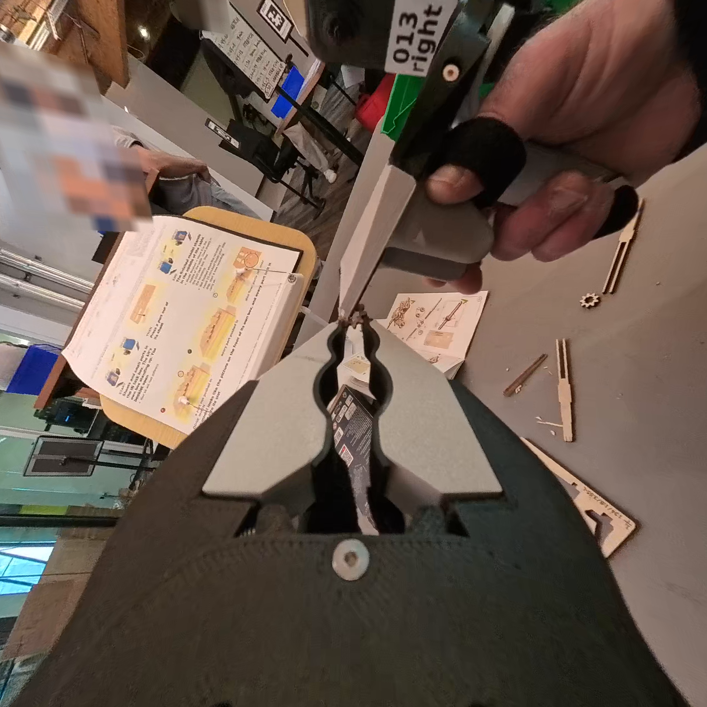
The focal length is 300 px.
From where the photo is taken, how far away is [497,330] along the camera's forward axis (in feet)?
1.088

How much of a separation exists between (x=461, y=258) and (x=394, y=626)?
13.3 centimetres

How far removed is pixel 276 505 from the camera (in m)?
0.060

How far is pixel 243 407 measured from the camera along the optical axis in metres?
0.084

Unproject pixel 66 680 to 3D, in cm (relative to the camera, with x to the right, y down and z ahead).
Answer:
(-3.8, 4.4, 4.0)

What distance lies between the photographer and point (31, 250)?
128.70 inches

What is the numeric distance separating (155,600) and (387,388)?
2.72 inches

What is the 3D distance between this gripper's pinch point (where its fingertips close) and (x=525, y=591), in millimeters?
121

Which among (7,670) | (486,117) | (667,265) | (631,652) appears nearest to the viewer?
(631,652)

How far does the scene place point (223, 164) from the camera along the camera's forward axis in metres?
4.729

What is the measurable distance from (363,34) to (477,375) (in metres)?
0.293

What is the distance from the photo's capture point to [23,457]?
3.478m

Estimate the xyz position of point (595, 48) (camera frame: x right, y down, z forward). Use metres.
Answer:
(0.096, -0.121, 0.118)

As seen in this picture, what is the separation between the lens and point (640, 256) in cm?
25.2

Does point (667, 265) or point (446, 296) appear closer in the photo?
point (667, 265)

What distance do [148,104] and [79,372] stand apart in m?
6.638

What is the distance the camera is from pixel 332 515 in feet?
1.162

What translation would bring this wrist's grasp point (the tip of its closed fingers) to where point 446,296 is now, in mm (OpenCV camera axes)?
(128, -63, 256)

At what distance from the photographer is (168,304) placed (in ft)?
1.406

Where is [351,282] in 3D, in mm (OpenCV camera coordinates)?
(-1, -32, 133)

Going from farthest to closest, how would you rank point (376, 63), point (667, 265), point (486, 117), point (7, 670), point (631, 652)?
1. point (7, 670)
2. point (667, 265)
3. point (376, 63)
4. point (486, 117)
5. point (631, 652)

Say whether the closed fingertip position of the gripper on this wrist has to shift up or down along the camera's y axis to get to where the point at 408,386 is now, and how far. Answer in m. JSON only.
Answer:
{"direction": "down", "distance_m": 0.026}

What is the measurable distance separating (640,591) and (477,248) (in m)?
0.243

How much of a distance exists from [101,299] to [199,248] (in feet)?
0.684

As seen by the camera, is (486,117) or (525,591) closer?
(525,591)

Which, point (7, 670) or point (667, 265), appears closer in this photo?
point (667, 265)

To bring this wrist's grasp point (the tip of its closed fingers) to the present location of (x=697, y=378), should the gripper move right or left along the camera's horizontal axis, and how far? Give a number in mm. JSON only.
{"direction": "right", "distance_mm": 235}
